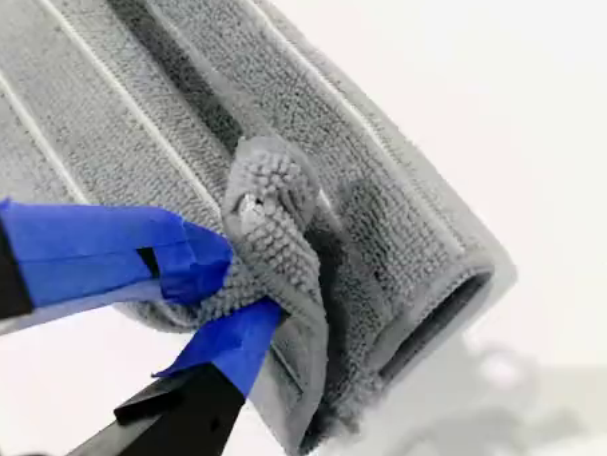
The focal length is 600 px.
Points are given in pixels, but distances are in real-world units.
est. distance point <463, 100> to point <490, 63>: 1.1 centimetres.
depth reading for point <488, 62>: 14.7 centimetres.
viewer distance to point <463, 100>: 15.2 centimetres.
depth at point <436, 23>: 15.2 centimetres.
point <490, 63> z distance from camera: 14.7 centimetres.
depth at point <575, 306>: 14.5 centimetres.
